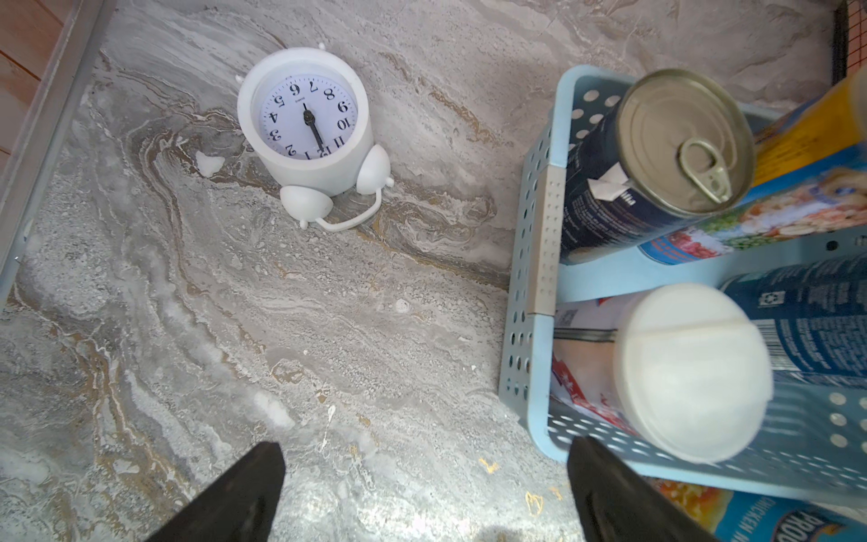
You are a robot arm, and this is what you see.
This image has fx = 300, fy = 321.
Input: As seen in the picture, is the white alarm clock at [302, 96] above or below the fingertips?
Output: In the picture, the white alarm clock at [302, 96] is above the fingertips.
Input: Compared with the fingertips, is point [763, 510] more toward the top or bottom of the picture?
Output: Point [763, 510] is nearer the bottom of the picture than the fingertips.
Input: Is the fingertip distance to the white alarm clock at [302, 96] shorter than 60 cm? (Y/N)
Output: Y
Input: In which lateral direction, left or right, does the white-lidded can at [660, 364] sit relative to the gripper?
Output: Right, judging by the image.
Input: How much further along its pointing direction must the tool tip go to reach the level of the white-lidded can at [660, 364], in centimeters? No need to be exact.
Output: That'd be 3 cm.
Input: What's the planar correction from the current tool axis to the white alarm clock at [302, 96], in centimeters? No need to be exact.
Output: Move 9 cm left and 10 cm up.
